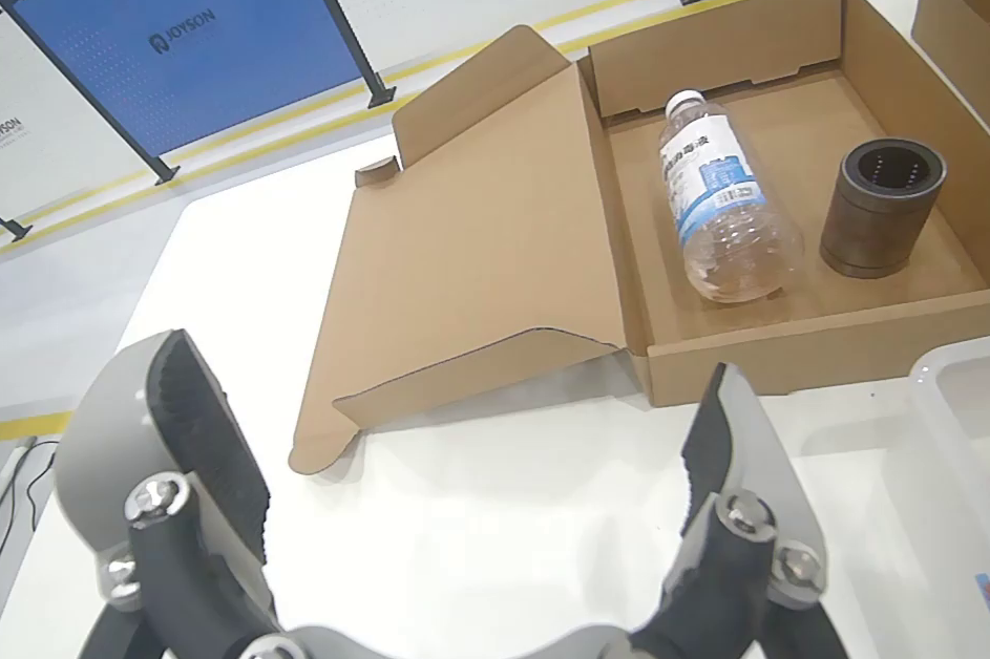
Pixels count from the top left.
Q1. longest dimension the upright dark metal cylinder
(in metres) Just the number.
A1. 0.083

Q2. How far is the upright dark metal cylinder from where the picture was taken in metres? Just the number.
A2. 0.263

